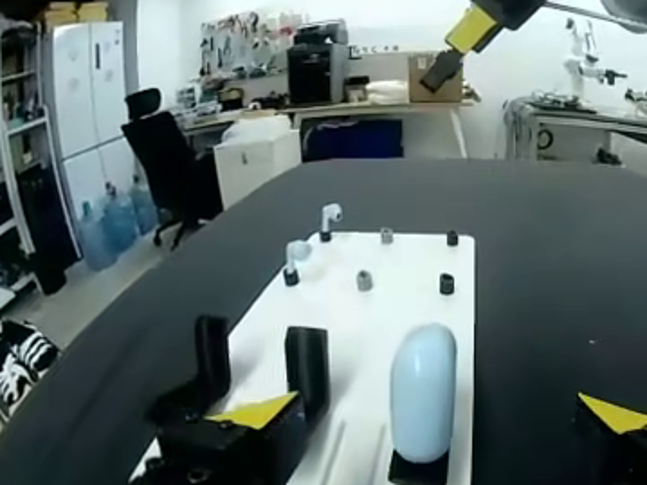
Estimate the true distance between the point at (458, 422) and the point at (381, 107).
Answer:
Around 246.7 cm.
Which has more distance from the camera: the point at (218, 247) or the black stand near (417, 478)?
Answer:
The point at (218, 247) sits farther back.
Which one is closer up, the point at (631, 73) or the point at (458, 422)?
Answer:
The point at (458, 422) is the nearer one.
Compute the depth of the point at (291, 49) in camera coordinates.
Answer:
253.3 cm from the camera.
